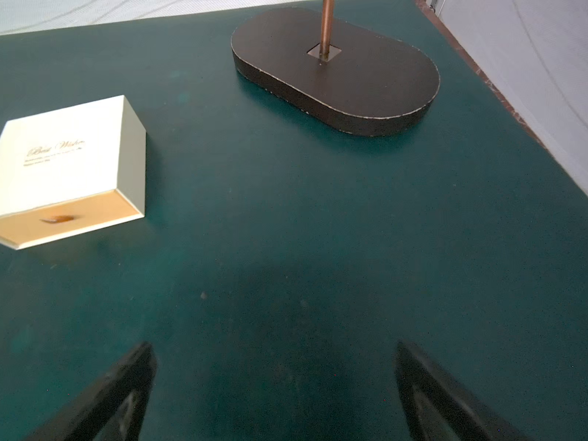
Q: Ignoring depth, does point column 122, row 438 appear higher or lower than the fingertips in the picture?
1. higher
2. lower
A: 2
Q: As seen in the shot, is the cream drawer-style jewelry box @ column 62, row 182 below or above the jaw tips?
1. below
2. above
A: 2
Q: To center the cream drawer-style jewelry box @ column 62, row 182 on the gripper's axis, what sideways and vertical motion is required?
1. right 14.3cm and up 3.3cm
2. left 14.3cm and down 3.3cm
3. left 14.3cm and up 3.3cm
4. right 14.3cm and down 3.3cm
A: 3
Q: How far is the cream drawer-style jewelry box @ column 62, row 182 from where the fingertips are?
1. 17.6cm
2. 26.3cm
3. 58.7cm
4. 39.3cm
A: 1
